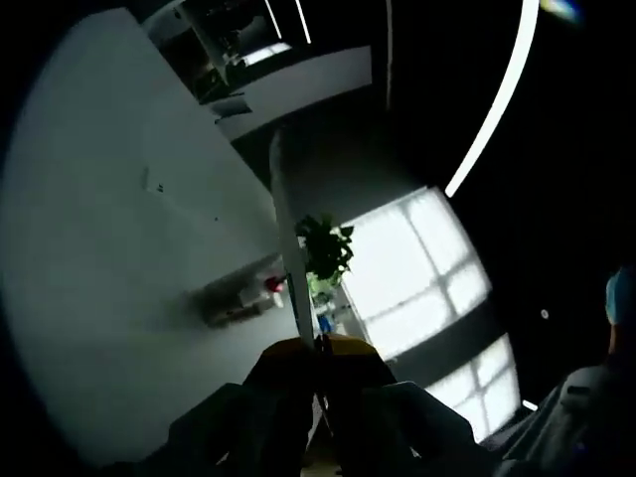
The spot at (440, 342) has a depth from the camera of 82 inches.
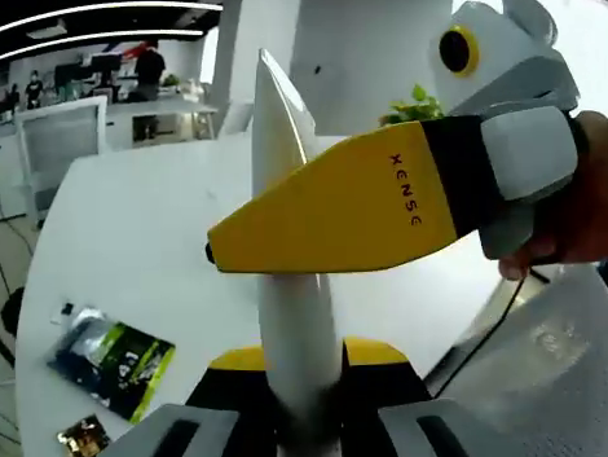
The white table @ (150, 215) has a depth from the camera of 20 inches.
